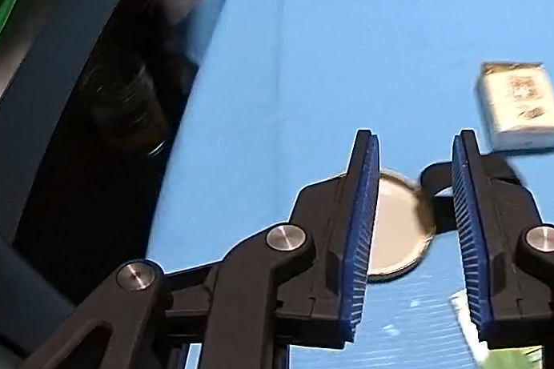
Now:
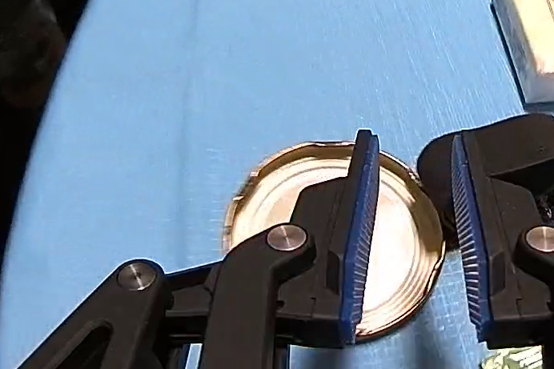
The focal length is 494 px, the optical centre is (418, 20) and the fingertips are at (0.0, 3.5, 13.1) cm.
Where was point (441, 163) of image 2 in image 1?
[440, 176]
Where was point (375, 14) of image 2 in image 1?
[396, 93]
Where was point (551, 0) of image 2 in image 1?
[512, 84]
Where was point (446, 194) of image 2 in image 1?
[446, 196]
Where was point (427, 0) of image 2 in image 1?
[431, 83]
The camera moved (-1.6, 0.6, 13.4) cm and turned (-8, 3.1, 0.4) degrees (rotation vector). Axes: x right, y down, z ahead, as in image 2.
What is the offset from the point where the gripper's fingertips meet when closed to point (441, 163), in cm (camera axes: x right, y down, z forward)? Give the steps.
Same point in image 1: (440, 176)
Lens distortion: too large to triangulate
Depth by eye ≈ 17.0 cm
Right of the camera ≈ 0.8 cm
Down from the camera ≈ 5.1 cm
Offset = (right, down, depth) - fingertips = (0.8, 5.1, 17.0) - (0.0, 3.5, 13.1) = (0.8, 1.6, 3.9) cm
Is that point where the fingertips would close? no
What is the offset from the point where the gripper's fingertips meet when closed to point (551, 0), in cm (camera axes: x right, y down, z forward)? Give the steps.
Same point in image 1: (512, 84)
Lens distortion: small
Corrected for the turn = (512, 84) rotated by (8, -3.1, -0.4) degrees = (484, 14)
Parallax in x = 484 - 551 = -67 px
Pixels from centre = 484 - 418 = 66 px
Depth = (focal length * move right - pixels from centre * move ahead) / parallax = (494 * (-1.6) - 66 * 13.4) / (-67) = (-790.4 - 884.4) / (-67) = -1674.8 / (-67) = 25.0 cm
Right of the camera ≈ 6.9 cm
Down from the camera ≈ -1.1 cm
Offset = (right, down, depth) - fingertips = (6.9, -1.1, 25.0) - (0.0, 3.5, 13.1) = (6.9, -4.6, 11.9) cm
Is that point where the fingertips would close? no
